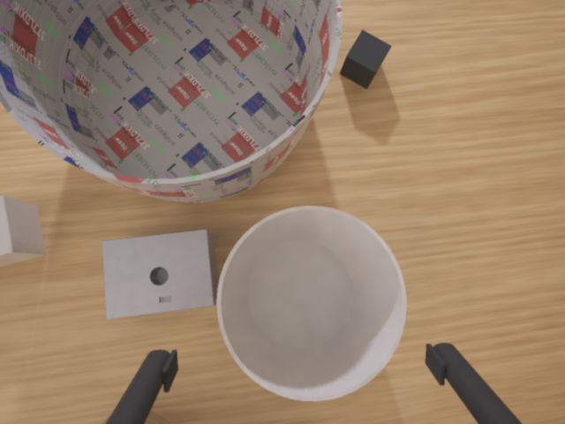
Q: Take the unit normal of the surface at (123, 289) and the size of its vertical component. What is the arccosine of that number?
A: 0 degrees
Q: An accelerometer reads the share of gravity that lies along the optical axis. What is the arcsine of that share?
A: 81 degrees
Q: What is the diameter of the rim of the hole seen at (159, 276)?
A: 0.014 m
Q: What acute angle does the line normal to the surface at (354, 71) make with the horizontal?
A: 0 degrees
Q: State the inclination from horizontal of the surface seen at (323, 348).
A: 70 degrees
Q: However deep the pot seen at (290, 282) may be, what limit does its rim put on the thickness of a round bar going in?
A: 0.123 m
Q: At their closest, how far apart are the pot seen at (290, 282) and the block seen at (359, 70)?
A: 0.143 m
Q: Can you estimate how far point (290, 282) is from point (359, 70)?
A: 0.202 m
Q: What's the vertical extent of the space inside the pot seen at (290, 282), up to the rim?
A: 0.079 m
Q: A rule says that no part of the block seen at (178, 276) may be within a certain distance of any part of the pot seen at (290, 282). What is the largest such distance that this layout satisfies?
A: 0.010 m
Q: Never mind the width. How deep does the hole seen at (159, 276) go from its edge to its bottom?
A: 0.020 m
